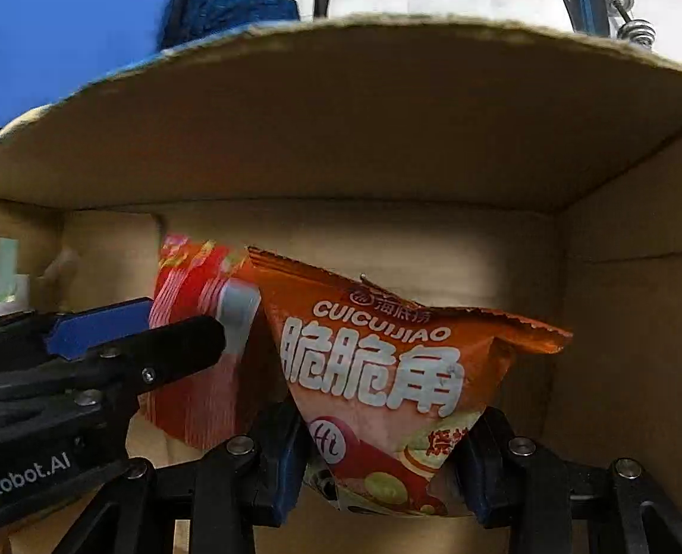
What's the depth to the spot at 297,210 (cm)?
approximately 16.5 centimeters
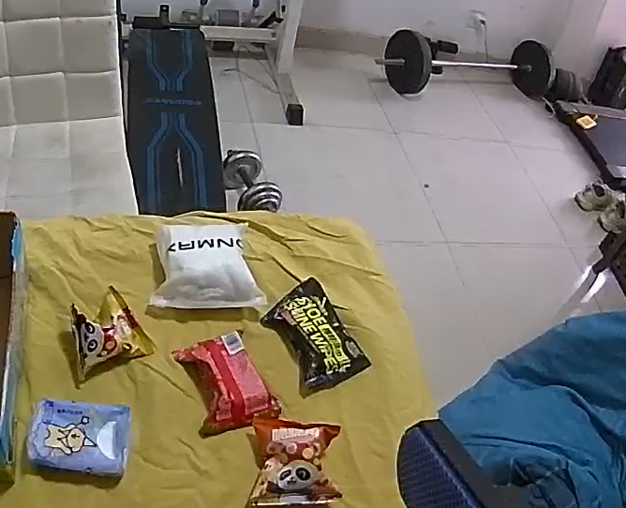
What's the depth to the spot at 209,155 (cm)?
approximately 171.4 centimeters
